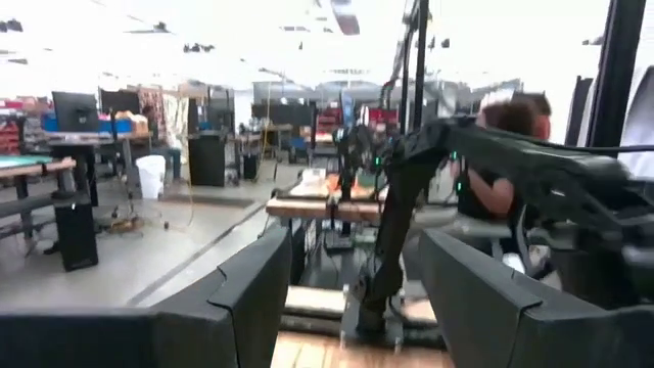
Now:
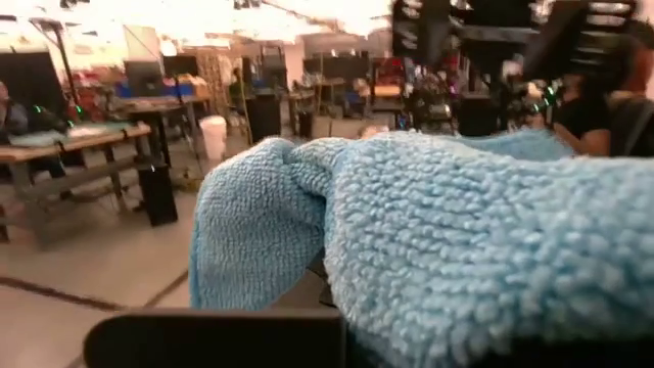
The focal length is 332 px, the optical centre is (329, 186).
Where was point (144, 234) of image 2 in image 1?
[55, 280]
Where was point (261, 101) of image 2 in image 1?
[204, 142]
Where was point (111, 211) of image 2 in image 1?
[16, 253]
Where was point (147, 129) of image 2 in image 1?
[72, 163]
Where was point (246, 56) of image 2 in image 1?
[193, 97]
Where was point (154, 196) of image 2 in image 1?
[71, 237]
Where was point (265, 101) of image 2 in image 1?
[209, 142]
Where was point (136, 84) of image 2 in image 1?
[65, 116]
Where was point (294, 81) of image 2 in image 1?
[241, 124]
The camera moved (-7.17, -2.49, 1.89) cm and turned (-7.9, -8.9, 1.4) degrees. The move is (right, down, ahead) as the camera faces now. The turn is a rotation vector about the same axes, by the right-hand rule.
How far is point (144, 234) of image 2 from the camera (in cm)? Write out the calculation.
Match in image 1: (55, 280)
Lens distortion: small
Corrected for the turn = (55, 280) rotated by (7.9, 8.9, -1.4) degrees = (140, 230)
Parallax in x = 140 - 144 = -4 px, too small to triangulate
Depth by eye: about 299.1 cm
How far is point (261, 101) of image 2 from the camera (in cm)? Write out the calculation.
Match in image 1: (204, 142)
Lens distortion: small
Corrected for the turn = (204, 142) rotated by (7.9, 8.9, -1.4) degrees = (256, 100)
Parallax in x = 256 - 261 = -5 px, too small to triangulate
Depth by eye: about 551.1 cm
